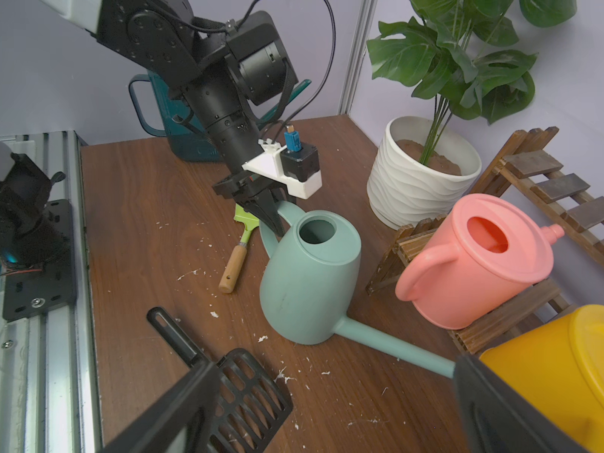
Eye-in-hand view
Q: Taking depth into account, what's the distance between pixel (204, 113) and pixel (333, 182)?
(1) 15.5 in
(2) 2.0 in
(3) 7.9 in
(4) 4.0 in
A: 1
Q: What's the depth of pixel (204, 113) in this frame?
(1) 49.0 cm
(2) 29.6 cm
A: 2
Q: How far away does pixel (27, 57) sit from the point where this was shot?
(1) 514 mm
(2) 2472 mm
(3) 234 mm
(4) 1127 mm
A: 1
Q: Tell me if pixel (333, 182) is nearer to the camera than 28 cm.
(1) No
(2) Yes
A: 1
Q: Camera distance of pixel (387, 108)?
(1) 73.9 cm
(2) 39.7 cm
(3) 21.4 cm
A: 1
